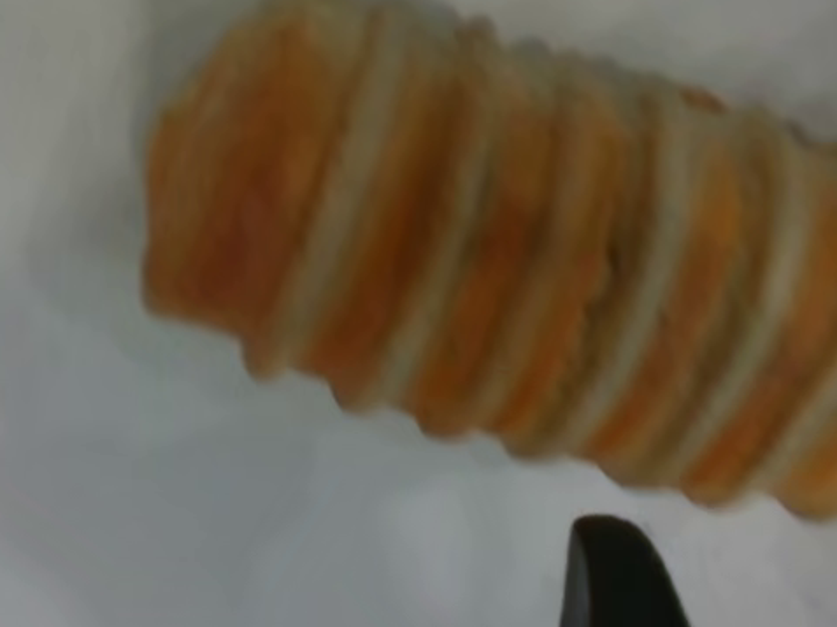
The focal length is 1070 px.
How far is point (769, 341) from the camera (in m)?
0.168
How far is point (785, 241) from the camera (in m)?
0.167
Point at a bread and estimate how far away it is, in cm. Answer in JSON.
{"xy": [537, 269], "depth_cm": 16.0}
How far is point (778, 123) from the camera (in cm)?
18.4
